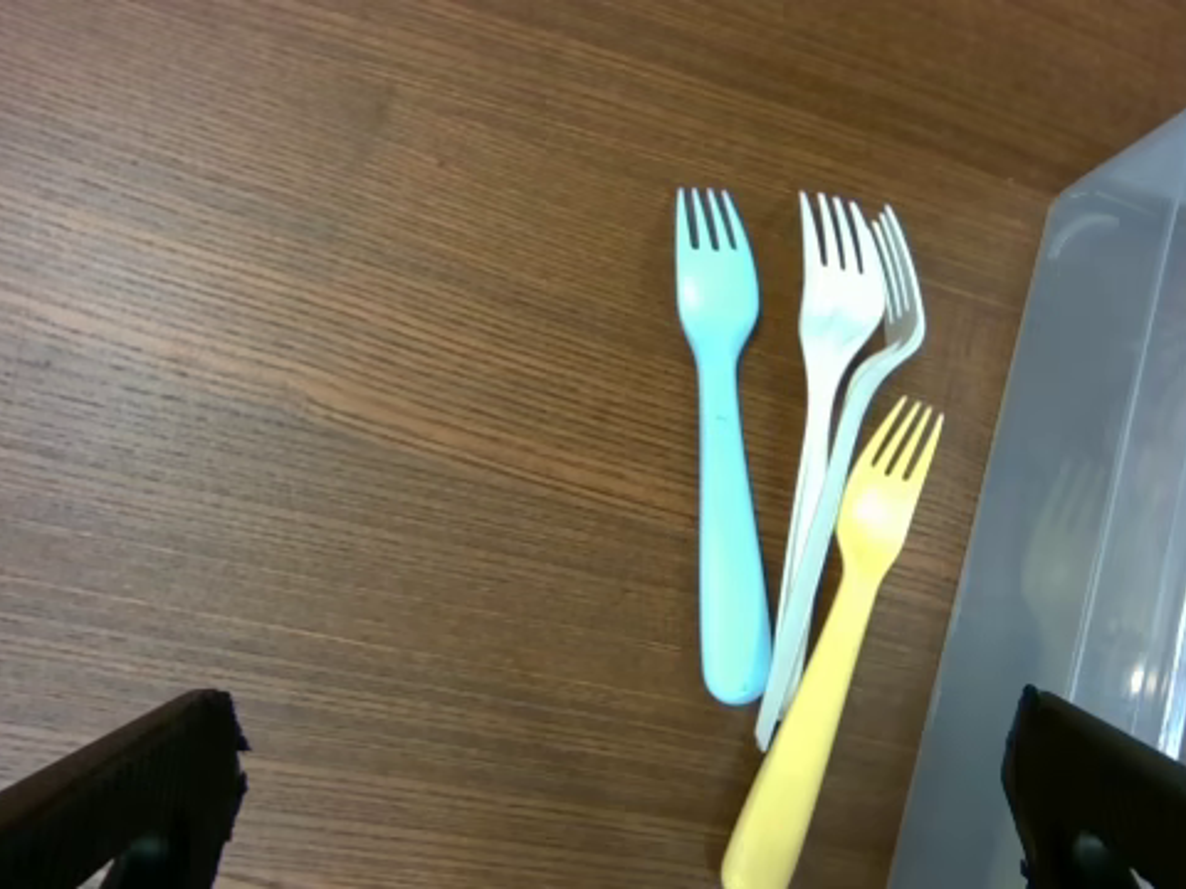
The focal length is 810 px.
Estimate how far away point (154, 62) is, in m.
0.222
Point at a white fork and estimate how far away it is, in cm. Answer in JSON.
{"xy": [890, 250], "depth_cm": 25.3}
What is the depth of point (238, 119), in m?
0.226
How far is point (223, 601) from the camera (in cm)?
21.5
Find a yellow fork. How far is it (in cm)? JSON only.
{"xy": [890, 465], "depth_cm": 25.8}
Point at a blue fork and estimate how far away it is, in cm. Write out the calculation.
Position in the image: (715, 270)
Opposite edges: (714, 190), (732, 706)
Size in pixels = √((732 − 714)² + (706 − 190)²) = 516 px
Real size ≈ 15.9 cm
Distance from the camera = focal length × real size ÷ size in pixels = 810 × 15.9 ÷ 516 = 25.0 cm
